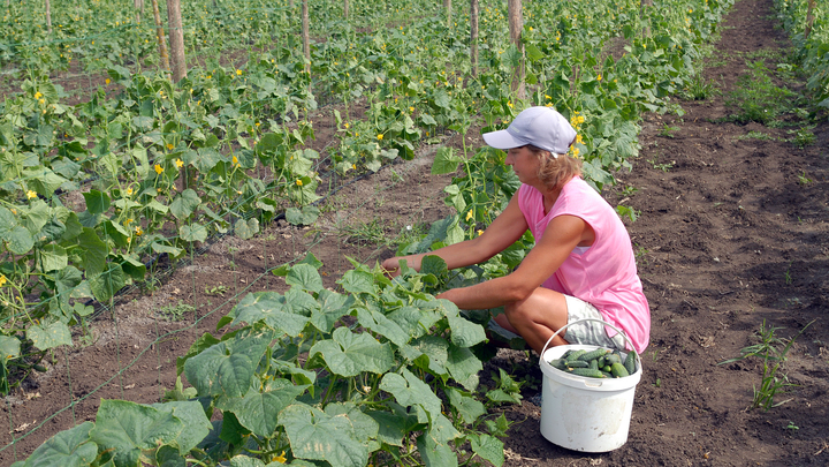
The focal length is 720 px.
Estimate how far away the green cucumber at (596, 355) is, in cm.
279.7
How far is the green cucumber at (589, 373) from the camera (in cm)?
268.4
